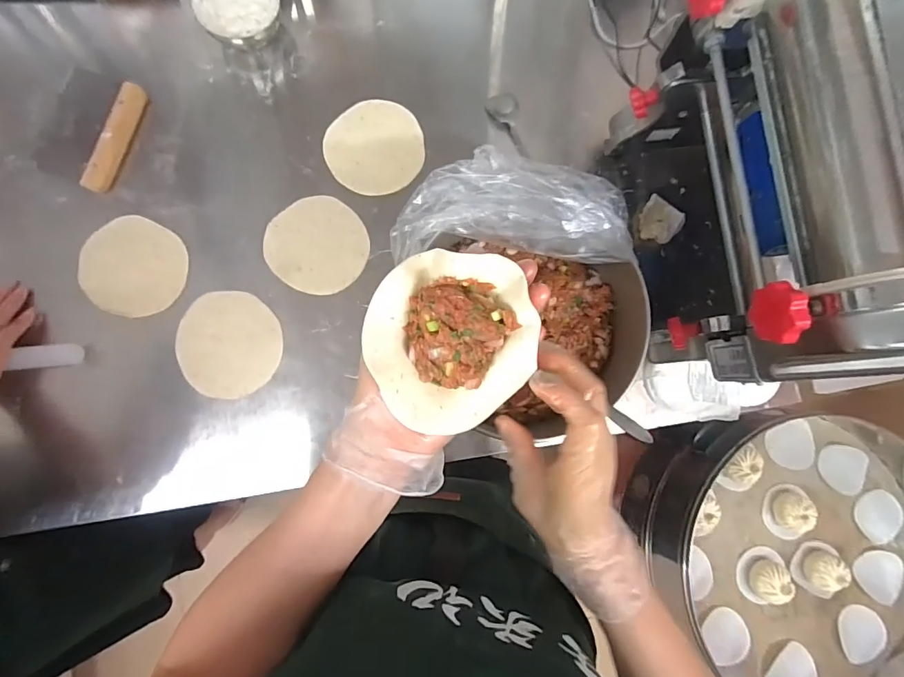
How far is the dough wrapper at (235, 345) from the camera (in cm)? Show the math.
Endpoints: (174, 345), (283, 345)
Real size: about 14.2 cm
Apparent size = 283 - 174 = 109 px
Focal length: about 460 px
Depth = focal length * real size / apparent size = 460 * 14.2 / 109 = 59.9 cm
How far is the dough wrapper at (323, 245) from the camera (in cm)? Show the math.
Endpoints: (262, 245), (370, 245)
Real size: about 14.6 cm
Apparent size = 370 - 262 = 108 px
Depth = focal length * real size / apparent size = 460 * 14.6 / 108 = 62.2 cm
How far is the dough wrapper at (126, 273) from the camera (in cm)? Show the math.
Endpoints: (77, 266), (188, 266)
Real size: about 14.3 cm
Apparent size = 188 - 77 = 111 px
Depth = focal length * real size / apparent size = 460 * 14.3 / 111 = 59.3 cm
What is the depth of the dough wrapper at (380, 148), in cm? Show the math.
Endpoints: (322, 149), (425, 149)
Real size: about 14.5 cm
Apparent size = 425 - 322 = 103 px
Depth = focal length * real size / apparent size = 460 * 14.5 / 103 = 64.8 cm
